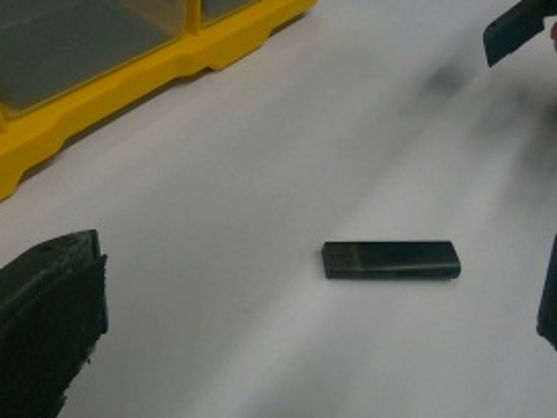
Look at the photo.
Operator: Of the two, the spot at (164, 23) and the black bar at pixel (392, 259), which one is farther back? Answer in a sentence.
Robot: Between the spot at (164, 23) and the black bar at pixel (392, 259), the more distant from the lens is the spot at (164, 23).
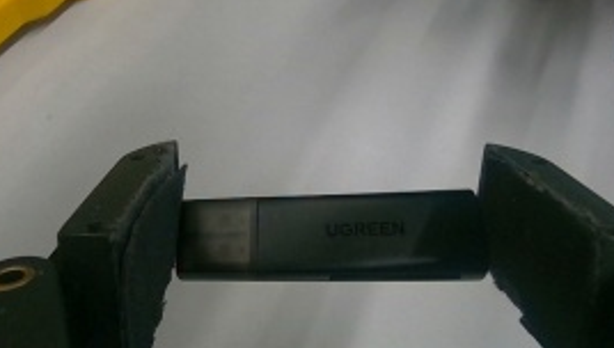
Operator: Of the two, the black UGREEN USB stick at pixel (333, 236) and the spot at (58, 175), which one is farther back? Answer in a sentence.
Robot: Between the black UGREEN USB stick at pixel (333, 236) and the spot at (58, 175), the more distant from the lens is the spot at (58, 175).
